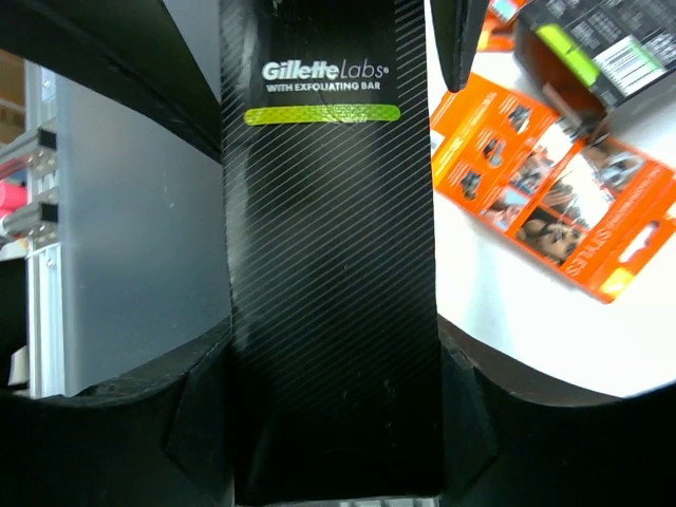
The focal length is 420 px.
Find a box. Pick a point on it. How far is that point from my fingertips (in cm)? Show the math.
Where the fingertips would meet: pixel (327, 304), depth ~ 14.9 cm
Box: pixel (587, 208), depth ~ 29.6 cm
Ahead = object depth - fingertip depth = 29.6 - 14.9 = 14.7 cm
Right of the fingertips ~ 18.4 cm
Down from the fingertips ~ -5.0 cm
Straight-line distance = sqrt(ahead**2 + right**2 + down**2) = sqrt(14.7**2 + 18.4**2 + (-5.0)**2) = 24.1 cm
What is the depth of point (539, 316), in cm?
32.6
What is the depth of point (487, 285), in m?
0.34
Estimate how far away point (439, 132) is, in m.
0.35
